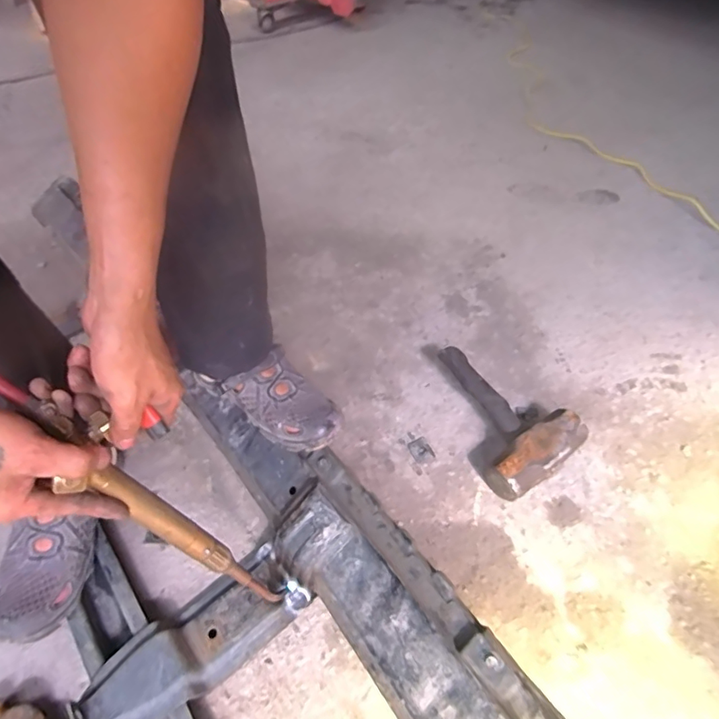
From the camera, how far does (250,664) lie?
0.55 meters

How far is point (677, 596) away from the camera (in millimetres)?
591

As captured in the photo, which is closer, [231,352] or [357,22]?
[231,352]

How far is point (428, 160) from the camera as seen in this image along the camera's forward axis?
1.29m

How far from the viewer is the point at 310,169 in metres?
1.26

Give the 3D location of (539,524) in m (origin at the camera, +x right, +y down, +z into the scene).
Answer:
(0.246, 0.225, 0.653)

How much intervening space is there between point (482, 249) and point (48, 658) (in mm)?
973

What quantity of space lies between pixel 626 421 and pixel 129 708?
75.1 cm

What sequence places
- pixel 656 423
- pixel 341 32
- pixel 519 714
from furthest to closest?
pixel 341 32 → pixel 656 423 → pixel 519 714

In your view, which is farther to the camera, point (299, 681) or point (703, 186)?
point (703, 186)

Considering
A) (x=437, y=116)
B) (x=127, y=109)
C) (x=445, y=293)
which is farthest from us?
(x=437, y=116)

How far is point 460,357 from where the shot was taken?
2.542ft

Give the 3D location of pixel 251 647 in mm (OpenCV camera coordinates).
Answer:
(-125, 333, 553)

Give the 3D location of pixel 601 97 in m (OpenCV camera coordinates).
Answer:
(0.780, -0.844, 1.541)

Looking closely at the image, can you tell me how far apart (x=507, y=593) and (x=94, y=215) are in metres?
0.60

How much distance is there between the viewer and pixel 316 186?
1.21 m

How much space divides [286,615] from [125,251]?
1.497 ft

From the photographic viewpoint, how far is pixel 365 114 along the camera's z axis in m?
1.53

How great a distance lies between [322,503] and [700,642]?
470 mm

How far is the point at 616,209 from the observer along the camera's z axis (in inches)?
43.97

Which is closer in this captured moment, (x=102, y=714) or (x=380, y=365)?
(x=102, y=714)

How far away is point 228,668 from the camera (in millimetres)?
543

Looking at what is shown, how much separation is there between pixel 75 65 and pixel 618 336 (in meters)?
0.87
